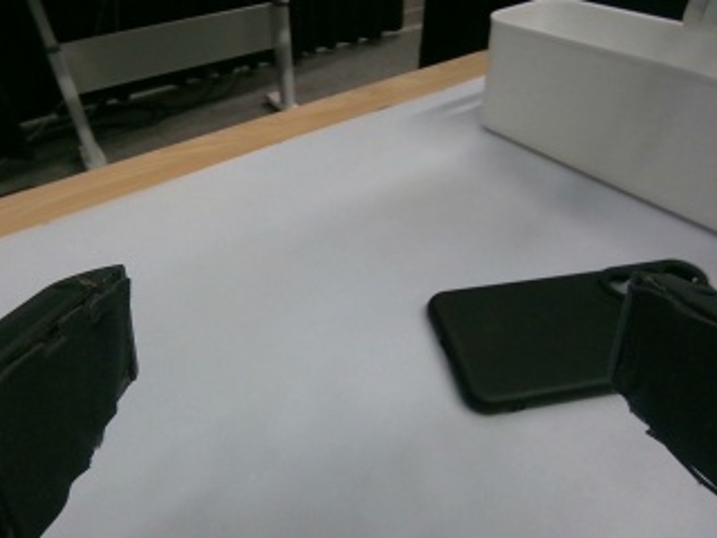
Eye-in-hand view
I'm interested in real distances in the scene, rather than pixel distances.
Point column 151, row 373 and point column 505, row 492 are 17.8 cm apart.
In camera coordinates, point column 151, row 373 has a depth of 24.7 cm.
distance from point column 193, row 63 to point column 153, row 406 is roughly 167.5 cm
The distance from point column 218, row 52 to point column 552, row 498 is 179.2 cm.
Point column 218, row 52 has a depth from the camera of 167.4 cm.
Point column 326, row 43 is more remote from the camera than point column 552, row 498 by 218.8 cm.
